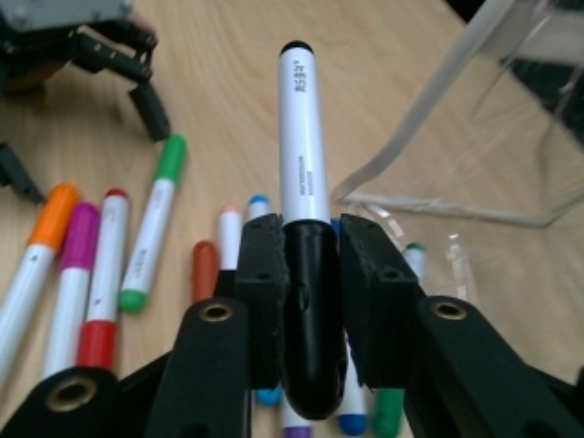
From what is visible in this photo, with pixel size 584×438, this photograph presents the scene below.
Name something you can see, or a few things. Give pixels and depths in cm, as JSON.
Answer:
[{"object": "black-capped marker", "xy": [303, 156], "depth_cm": 13.6}]

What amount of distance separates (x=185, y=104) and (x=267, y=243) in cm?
27.0

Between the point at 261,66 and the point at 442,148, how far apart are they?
19.1 cm

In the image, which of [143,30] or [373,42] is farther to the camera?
[373,42]

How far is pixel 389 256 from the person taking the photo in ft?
0.28

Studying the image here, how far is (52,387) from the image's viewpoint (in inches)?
2.18

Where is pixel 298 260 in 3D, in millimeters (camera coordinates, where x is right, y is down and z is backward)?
(2, 11, -105)

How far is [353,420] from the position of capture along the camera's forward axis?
20.8cm

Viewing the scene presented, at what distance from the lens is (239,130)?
0.33m

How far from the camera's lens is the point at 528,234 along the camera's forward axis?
1.140 ft

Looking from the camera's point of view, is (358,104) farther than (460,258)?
Yes

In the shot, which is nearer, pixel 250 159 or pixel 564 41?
pixel 564 41

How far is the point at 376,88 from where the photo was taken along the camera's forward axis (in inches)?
16.33

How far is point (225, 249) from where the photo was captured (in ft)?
0.81

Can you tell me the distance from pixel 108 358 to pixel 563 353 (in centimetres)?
29.9

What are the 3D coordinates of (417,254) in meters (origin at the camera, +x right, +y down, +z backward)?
(0.088, 0.025, -0.283)

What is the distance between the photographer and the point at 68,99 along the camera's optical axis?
0.973 feet

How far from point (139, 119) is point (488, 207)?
302mm
